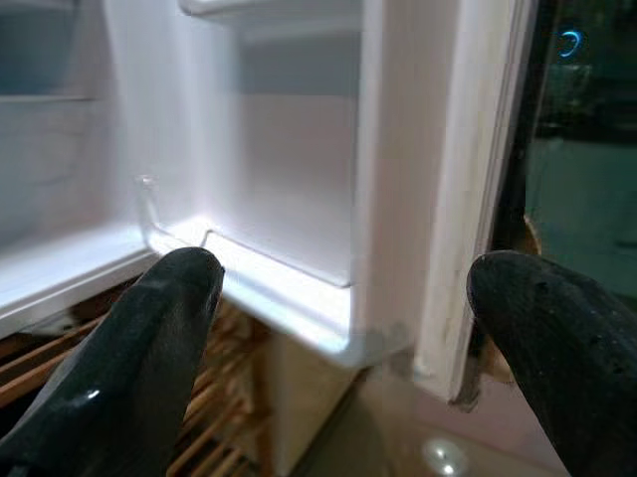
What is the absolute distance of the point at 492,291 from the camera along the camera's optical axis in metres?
0.090

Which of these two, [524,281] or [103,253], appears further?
[103,253]

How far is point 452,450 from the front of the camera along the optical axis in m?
0.953

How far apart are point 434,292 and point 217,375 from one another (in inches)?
21.06

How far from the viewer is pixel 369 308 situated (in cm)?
22.9

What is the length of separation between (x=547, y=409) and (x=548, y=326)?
0.054 feet

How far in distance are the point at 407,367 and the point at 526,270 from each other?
8.16 inches

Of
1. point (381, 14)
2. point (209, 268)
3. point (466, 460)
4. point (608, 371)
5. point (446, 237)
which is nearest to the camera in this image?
point (608, 371)

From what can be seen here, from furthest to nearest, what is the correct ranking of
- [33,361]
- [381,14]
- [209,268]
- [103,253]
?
[103,253] > [33,361] > [381,14] > [209,268]

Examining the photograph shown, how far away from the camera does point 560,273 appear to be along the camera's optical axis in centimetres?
7.9

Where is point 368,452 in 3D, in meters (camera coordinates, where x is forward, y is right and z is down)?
(0.979, 0.125, 0.534)

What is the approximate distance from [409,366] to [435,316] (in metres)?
0.045

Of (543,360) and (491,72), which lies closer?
(543,360)

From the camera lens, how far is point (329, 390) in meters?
0.876

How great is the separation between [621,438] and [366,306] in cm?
16.8

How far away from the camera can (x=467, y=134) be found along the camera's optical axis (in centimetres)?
20.9

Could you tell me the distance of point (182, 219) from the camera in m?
0.459

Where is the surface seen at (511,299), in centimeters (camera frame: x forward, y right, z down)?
(8.3, 4.0, 1.4)

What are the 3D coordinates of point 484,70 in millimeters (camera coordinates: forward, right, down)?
(195, 81, -80)

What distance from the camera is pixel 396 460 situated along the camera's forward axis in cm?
94.5

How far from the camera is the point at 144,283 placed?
7.6 cm

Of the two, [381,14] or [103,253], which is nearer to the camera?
[381,14]
